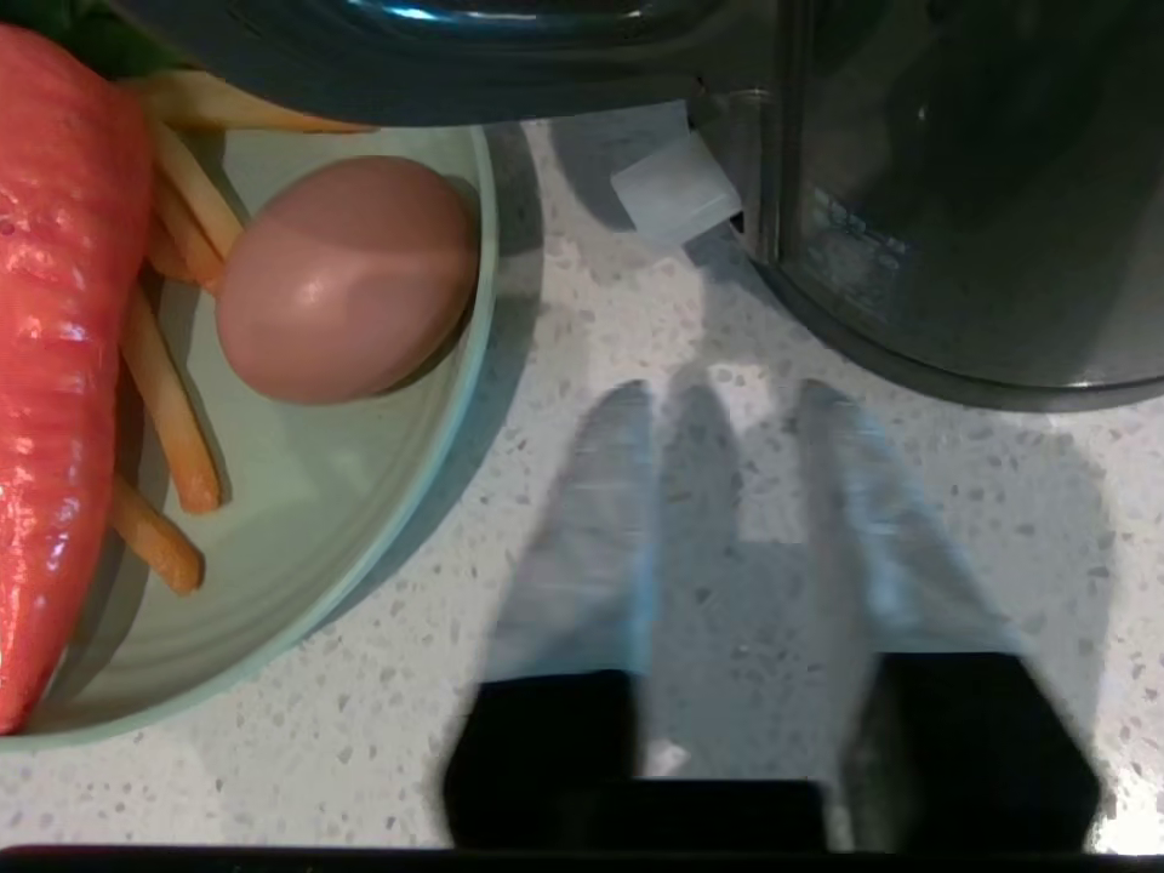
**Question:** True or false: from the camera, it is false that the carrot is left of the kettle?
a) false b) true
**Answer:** a

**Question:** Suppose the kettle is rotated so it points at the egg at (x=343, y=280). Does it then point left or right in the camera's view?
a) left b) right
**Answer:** a

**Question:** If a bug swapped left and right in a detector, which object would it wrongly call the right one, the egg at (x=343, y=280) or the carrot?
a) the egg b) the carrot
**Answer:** b

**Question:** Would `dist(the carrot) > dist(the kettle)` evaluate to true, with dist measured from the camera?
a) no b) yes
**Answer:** b

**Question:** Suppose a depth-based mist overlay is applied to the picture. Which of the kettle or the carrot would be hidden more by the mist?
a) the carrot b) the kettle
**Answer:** a

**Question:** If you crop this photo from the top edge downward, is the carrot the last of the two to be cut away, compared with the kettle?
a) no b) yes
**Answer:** b

